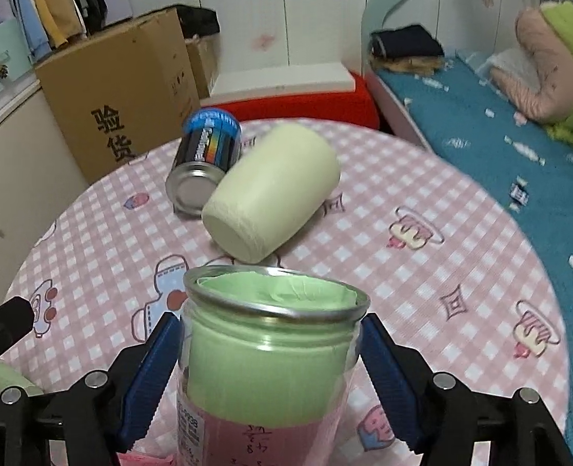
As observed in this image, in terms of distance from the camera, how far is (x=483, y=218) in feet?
0.892

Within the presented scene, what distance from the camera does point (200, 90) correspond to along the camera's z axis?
1.208 metres

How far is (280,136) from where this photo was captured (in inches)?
9.74

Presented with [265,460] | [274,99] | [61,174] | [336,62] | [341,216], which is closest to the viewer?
[265,460]

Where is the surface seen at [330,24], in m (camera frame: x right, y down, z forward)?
(0.227, -1.000, 1.284)

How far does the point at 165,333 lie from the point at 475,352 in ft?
0.680

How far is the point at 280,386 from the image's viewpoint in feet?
0.277

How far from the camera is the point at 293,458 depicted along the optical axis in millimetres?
85

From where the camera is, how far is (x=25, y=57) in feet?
2.313

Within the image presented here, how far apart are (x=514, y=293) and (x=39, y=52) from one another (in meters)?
1.367

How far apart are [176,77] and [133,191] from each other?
2.459 feet

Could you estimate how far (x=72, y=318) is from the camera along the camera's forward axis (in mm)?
232

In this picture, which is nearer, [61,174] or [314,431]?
[314,431]

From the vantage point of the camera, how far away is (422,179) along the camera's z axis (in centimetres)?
31.6

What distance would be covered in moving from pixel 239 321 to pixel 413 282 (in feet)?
0.610

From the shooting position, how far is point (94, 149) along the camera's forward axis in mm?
944

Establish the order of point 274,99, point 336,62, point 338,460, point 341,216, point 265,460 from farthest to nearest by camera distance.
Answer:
point 336,62, point 274,99, point 341,216, point 338,460, point 265,460

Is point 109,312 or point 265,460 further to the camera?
point 109,312

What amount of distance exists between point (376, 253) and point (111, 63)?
35.05 inches

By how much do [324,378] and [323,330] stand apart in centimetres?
1.6

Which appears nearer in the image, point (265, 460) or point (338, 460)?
point (265, 460)

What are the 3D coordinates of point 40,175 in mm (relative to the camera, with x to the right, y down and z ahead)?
(-796, -190, 791)

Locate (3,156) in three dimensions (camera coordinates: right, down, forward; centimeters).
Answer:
(-80.7, -22.6, 61.7)
